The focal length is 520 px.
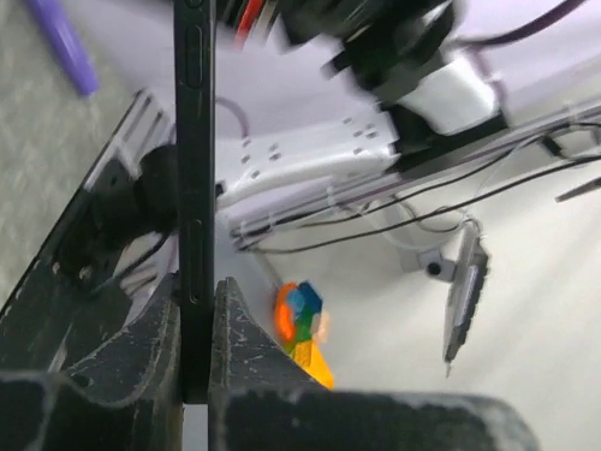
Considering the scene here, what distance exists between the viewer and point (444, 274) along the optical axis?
898 mm

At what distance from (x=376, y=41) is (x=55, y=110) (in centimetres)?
40.8

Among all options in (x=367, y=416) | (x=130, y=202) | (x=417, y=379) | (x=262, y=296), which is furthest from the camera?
(x=417, y=379)

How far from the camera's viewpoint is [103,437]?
4.3 centimetres

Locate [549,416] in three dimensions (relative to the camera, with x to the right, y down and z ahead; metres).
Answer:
(0.712, 0.553, 1.608)

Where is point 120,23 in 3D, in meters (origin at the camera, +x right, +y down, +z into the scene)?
(-0.256, -0.289, 0.709)

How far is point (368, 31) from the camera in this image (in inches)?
11.91

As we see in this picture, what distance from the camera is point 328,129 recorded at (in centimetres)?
55.1

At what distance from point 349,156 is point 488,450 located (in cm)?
51.1

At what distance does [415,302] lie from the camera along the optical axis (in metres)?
1.278

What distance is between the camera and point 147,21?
0.713 metres

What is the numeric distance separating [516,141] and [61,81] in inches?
24.61

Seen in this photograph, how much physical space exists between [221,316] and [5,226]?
41.1 centimetres

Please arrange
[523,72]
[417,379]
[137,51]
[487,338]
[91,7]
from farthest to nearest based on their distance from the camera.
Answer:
[417,379] > [487,338] > [523,72] > [137,51] > [91,7]

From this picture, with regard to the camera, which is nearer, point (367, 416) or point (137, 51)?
point (367, 416)

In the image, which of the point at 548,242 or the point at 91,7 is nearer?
the point at 91,7

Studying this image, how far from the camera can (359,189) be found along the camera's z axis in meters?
0.845

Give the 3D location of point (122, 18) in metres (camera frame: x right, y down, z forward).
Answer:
(-0.253, -0.293, 0.704)

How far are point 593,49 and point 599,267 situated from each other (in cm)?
57.2

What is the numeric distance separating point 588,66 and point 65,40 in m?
0.744

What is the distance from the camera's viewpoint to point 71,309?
0.475 m

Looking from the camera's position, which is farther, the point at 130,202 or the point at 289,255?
the point at 289,255

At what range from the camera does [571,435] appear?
167.2 cm
